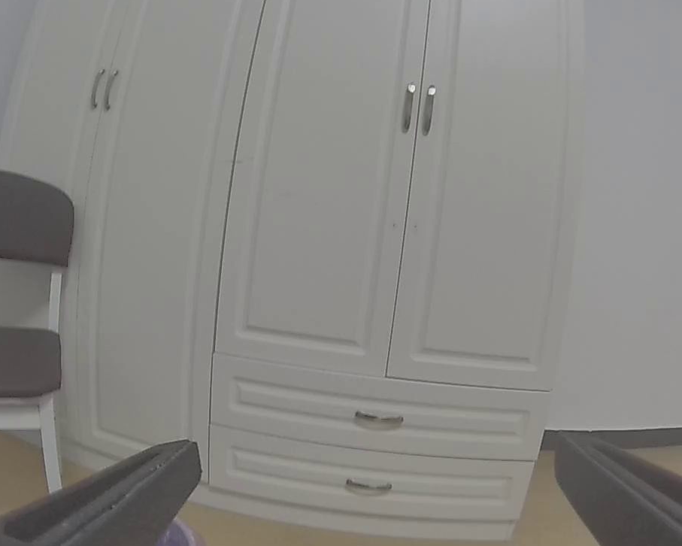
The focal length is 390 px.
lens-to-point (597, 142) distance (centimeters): 128.1
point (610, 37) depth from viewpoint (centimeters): 123.0
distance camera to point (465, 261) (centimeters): 82.3
